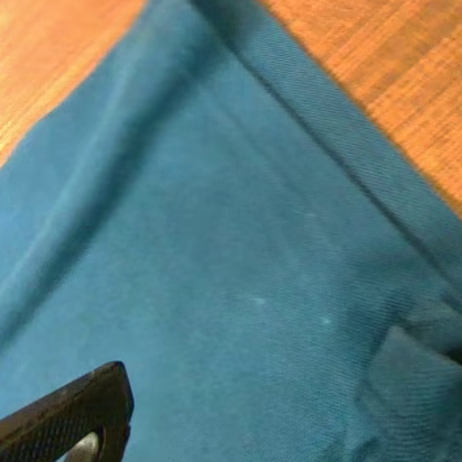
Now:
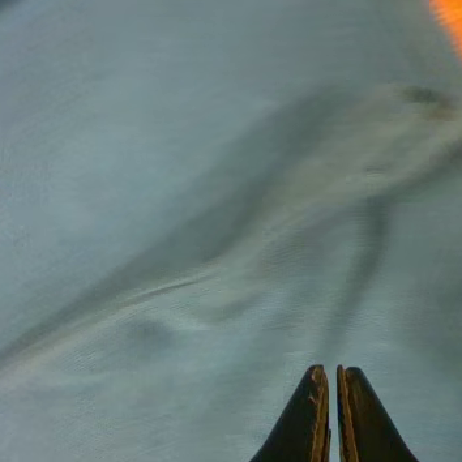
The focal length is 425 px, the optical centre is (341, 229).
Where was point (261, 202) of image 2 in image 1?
[272, 399]
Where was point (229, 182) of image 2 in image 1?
[242, 381]
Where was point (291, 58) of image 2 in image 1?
[280, 245]
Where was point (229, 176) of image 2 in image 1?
[241, 375]
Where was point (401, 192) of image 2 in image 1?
[407, 369]
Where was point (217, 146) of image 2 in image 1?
[229, 346]
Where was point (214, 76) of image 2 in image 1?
[219, 278]
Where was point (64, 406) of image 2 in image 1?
out of view
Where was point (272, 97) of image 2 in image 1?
[268, 288]
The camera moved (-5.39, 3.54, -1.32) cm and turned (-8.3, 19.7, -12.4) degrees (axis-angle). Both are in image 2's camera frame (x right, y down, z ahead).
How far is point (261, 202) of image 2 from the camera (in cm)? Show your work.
Same point in image 1: (272, 399)
Lens distortion: small
Corrected for the turn = (272, 399) rotated by (8.3, -19.7, 12.4) degrees = (81, 312)
Parallax in x = 81 - 261 = -180 px
Pixels from centre = 81 - 341 = -260 px
Depth = (focal length × move right - pixels from centre × move ahead) / parallax = (425 × (-5.39) - (-260) × (-1.32)) / (-180) = (-2290.75 - 343.2) / (-180) = -2633.95 / (-180) = 14.6 cm
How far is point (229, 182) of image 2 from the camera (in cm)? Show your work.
Same point in image 1: (242, 381)
Lens distortion: small
Corrected for the turn = (242, 381) rotated by (8.3, -19.7, 12.4) degrees = (46, 289)
Parallax in x = 46 - 229 = -183 px
Pixels from centre = 46 - 341 = -295 px
Depth = (focal length × move right - pixels from centre × move ahead) / parallax = (425 × (-5.39) - (-295) × (-1.32)) / (-183) = (-2290.75 - 389.4) / (-183) = -2680.15 / (-183) = 14.6 cm
